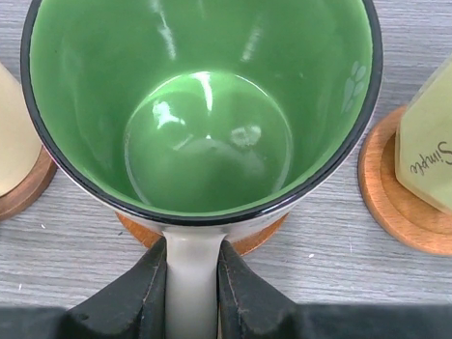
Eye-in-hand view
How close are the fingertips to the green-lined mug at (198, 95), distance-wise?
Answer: 68 mm
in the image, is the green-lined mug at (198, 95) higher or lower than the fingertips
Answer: higher
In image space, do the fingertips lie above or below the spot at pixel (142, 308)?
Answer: above
